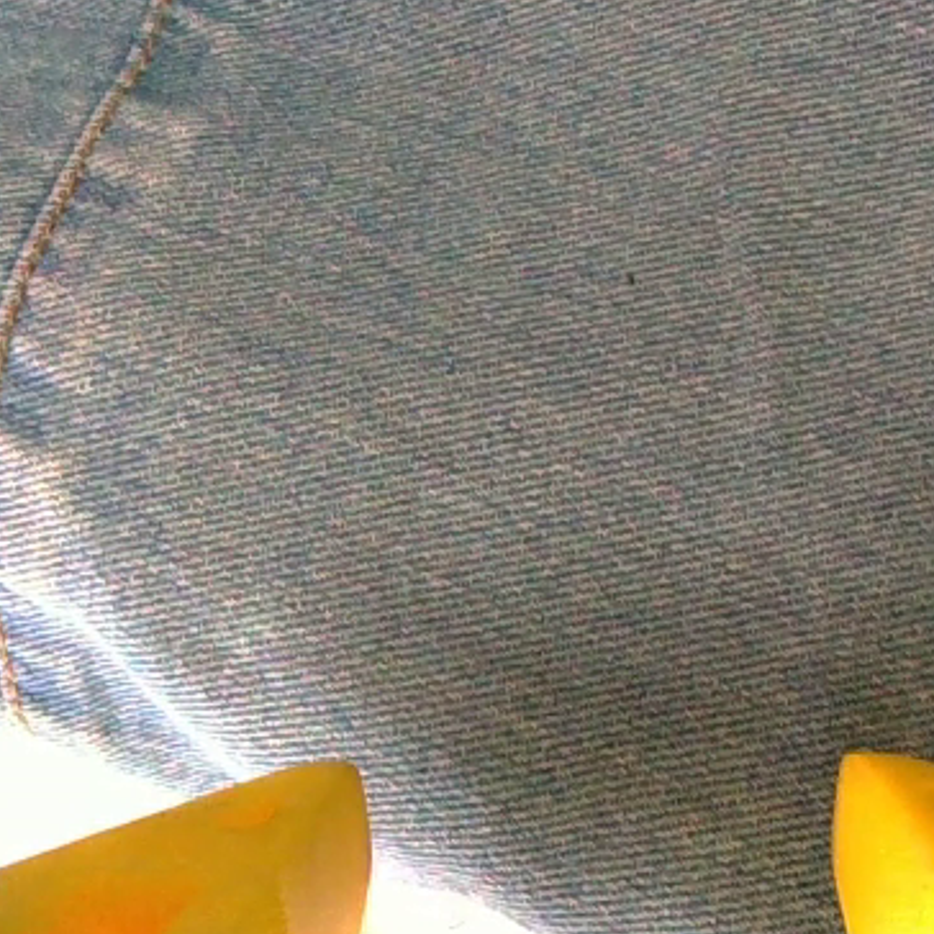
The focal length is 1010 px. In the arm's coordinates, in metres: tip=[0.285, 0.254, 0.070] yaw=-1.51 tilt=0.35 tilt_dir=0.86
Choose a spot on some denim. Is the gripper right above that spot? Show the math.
Denim: pixel (676, 311)
Going straight down, the gripper lands at: (625, 756)
Gap right in the image ≈ 0.002 m
Gap up in the image ≈ 0.044 m
Image right, in the arm's axes = (cos(yaw), sin(yaw)) = (cos(-1.51), sin(-1.51)) = (0.061, -0.998)
Image up, in the arm's axes = (-sin(yaw), cos(yaw)) = (0.998, 0.061)
Move = gap right · image right + gap up · image up = 0.002 · (0.061, -0.998) + 0.044 · (0.998, 0.061) = (0.044, 0.001) m
Target = tip + move = (0.285, 0.254) + (0.044, 0.001) = (0.329, 0.255) m
Length of the move = √(0.044² + 0.001²) = 0.044 m
Lined up (within 0.02 m)? 0.044 ≥ 0.02, so no
